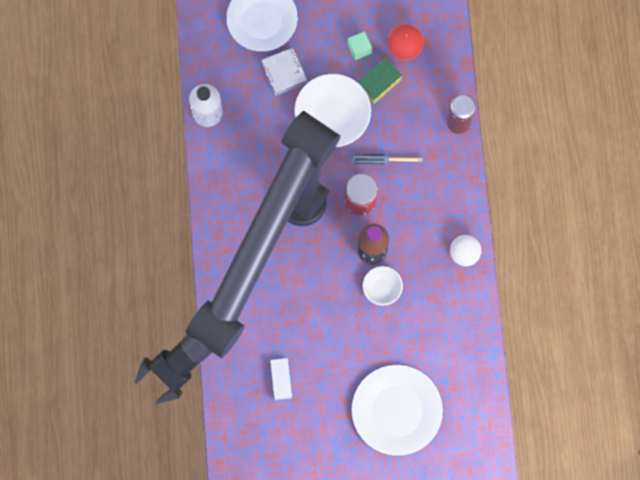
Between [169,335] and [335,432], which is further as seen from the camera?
[169,335]

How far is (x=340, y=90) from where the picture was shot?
3867mm

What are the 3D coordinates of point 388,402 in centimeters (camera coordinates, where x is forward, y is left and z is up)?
(372.4, -14.6, -34.7)

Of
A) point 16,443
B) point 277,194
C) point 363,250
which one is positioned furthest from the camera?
point 16,443

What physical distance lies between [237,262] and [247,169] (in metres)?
0.459

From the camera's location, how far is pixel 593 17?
15.305ft

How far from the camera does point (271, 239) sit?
134.81 inches

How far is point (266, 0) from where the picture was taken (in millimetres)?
3922

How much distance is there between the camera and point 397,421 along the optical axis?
12.189 ft

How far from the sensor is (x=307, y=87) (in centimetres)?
384.3

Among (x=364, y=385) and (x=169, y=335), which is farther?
(x=169, y=335)

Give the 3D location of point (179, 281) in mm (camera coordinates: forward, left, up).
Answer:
(4506, 363, -107)

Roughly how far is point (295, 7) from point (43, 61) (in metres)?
1.002

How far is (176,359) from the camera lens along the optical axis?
347.8cm

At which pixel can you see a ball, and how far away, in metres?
[465, 250], 3.734 metres

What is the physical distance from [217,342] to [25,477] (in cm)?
118.3

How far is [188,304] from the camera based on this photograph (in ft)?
14.739

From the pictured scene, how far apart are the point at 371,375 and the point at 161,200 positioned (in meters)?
1.058
